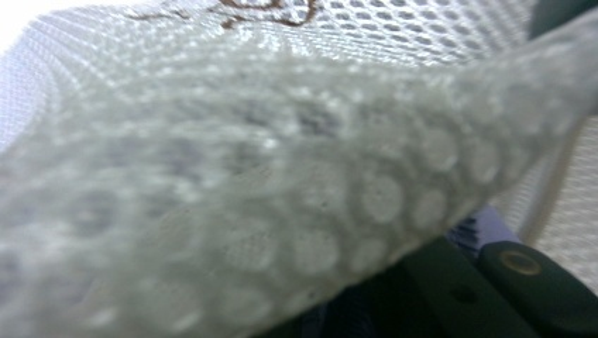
Along the camera's viewing axis, the spot at (556, 102) is 10 cm out.
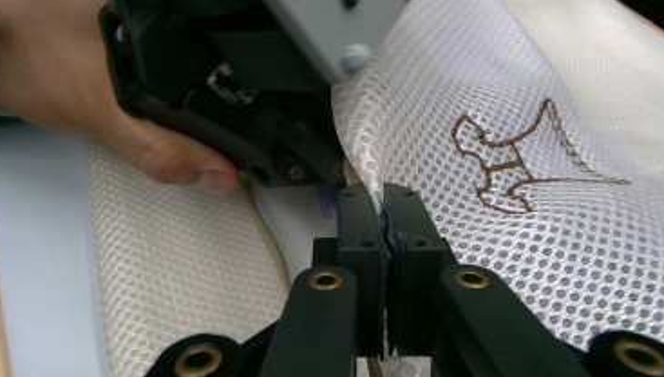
Along the camera's viewing axis, the spot at (473, 169) is 16 cm out.
